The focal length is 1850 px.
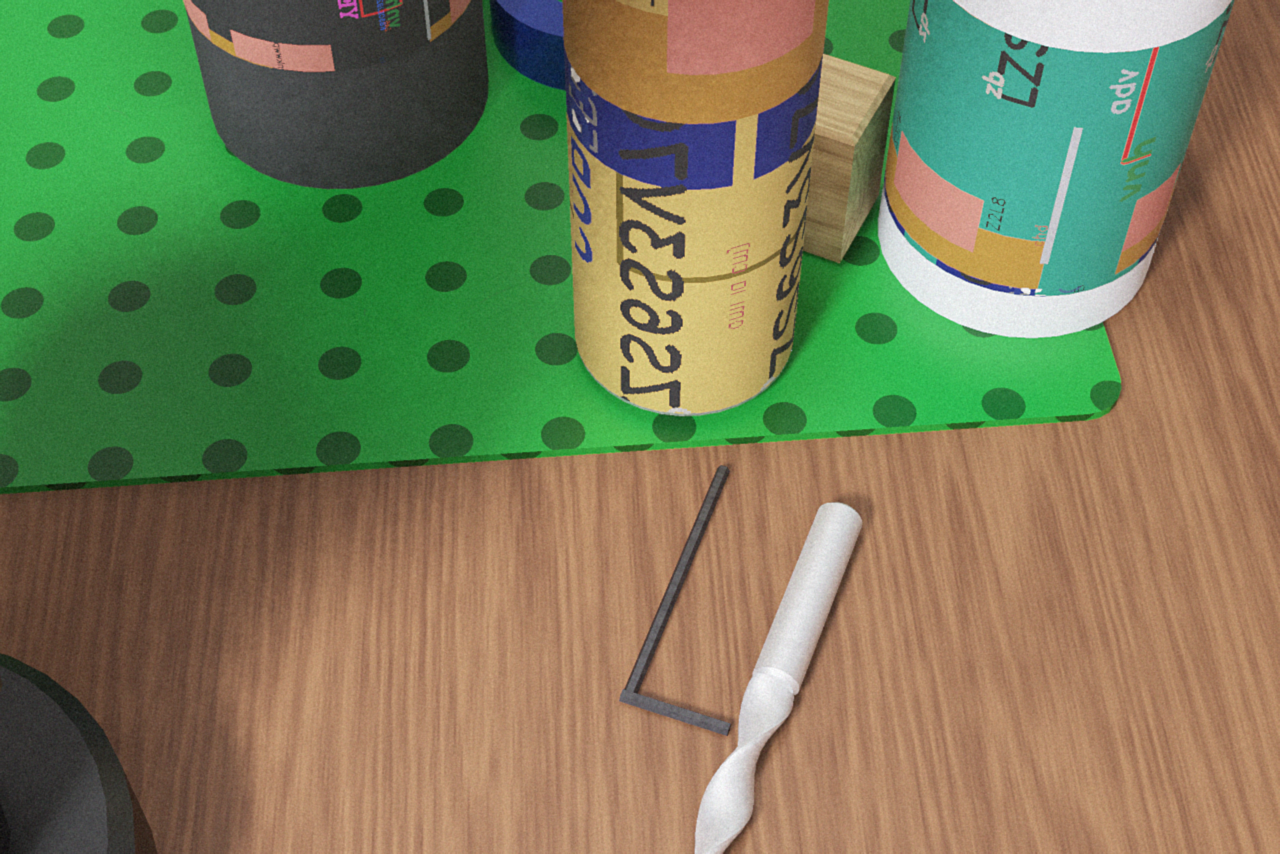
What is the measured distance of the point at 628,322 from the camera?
1.354ft

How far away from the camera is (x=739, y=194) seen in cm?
37.8

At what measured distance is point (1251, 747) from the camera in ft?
1.272

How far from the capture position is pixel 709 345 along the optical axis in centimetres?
41.4

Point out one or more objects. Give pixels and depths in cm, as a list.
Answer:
- hex key (663, 618): 40.4 cm

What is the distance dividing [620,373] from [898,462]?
0.224 feet

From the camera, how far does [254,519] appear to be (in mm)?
423

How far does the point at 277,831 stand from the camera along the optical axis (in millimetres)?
375

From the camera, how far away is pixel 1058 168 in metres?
0.409

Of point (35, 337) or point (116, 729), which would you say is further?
point (35, 337)

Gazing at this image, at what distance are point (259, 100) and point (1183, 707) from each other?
10.39 inches

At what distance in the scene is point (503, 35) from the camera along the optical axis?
1.670 feet

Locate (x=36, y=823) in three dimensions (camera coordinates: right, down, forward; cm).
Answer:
(-11.0, 7.2, 33.8)

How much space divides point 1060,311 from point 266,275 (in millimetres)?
197

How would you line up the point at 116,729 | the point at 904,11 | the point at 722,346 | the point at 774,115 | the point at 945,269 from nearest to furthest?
the point at 774,115
the point at 116,729
the point at 722,346
the point at 945,269
the point at 904,11

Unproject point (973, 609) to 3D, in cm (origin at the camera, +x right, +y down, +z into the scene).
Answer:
(7.4, 4.0, 40.9)

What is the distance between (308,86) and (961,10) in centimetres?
16.3

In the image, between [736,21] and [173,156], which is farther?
[173,156]
